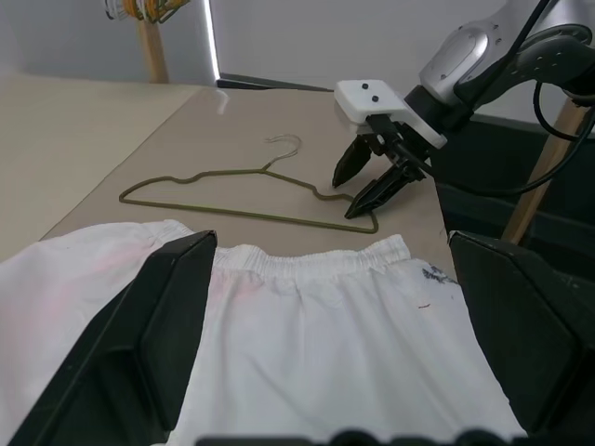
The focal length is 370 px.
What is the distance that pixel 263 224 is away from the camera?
35.2cm

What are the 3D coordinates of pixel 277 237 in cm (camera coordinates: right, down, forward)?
(-1.6, 1.1, 33.8)

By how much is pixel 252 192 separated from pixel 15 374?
0.25m

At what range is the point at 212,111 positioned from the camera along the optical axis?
22.70 inches

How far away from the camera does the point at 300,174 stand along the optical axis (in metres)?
0.43

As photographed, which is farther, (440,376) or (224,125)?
(224,125)

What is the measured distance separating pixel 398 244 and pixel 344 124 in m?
0.11

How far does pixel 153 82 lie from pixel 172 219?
1.487 feet

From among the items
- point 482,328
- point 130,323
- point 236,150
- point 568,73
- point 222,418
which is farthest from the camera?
point 236,150

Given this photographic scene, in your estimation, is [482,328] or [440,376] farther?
[440,376]

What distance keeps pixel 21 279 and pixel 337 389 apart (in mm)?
252

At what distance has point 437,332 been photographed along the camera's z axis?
23.8 cm

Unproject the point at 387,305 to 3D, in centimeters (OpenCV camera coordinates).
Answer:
(6.7, 5.8, 26.5)

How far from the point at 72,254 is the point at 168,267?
0.877 ft

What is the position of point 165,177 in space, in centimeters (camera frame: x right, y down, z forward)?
(-14.5, -5.4, 41.3)

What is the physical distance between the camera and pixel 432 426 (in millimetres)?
203

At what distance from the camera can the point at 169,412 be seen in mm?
71

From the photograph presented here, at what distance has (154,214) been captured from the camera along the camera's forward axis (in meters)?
0.36

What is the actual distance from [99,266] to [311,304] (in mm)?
170

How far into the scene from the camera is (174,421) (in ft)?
0.24

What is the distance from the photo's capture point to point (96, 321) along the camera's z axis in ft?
0.21

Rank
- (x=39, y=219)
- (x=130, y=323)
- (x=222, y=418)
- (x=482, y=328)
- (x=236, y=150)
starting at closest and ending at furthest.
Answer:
(x=130, y=323), (x=482, y=328), (x=222, y=418), (x=39, y=219), (x=236, y=150)
